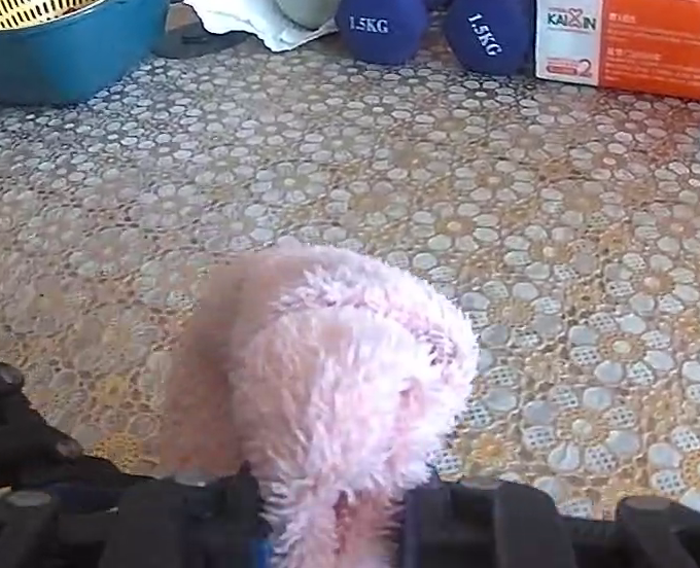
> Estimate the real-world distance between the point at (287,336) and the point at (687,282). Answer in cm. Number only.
26.0
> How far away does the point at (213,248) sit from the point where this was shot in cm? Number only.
37.2
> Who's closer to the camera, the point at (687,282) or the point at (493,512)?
point at (493,512)
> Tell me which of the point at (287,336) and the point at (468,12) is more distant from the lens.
point at (468,12)
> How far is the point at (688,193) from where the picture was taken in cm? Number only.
37.0
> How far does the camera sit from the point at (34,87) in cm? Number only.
50.8
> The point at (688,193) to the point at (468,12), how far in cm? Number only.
19.0
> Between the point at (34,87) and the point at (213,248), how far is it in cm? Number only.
24.4
